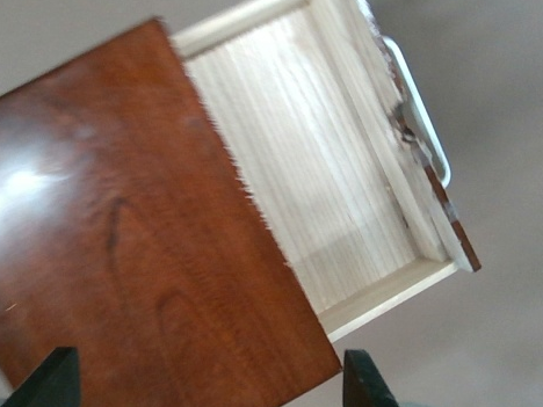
Input: point x=521, y=299 further from lens than point x=11, y=138
Write 1 for yes and 0 for no.
Output: 1
Input: Which object has the greater depth, point x=226, y=288 or point x=377, y=263? Answer in a sentence.
Output: Between point x=226, y=288 and point x=377, y=263, the greater distance from the camera belongs to point x=377, y=263.
Input: Could you estimate how far point x=345, y=259 is from the camera, in centimeters? Answer in a sentence.
Output: Point x=345, y=259 sits 51.7 centimeters from the camera.
Input: Tell me how far into the scene point x=344, y=26 sits, measured from the camera. (Unit: centimeters) Answer in a sentence.
Output: Looking through the camera, point x=344, y=26 is about 44.0 centimeters away.
Input: At what distance from the camera does point x=287, y=208 appear, in centimeters? Answer in a sentence.
Output: Measured from the camera, point x=287, y=208 is 49.6 centimeters away.
Input: How much is the distance from point x=344, y=26 to point x=11, y=138, in centimeters? Tell me briefly.
Output: Straight-line distance, point x=344, y=26 to point x=11, y=138: 31.7 centimeters.
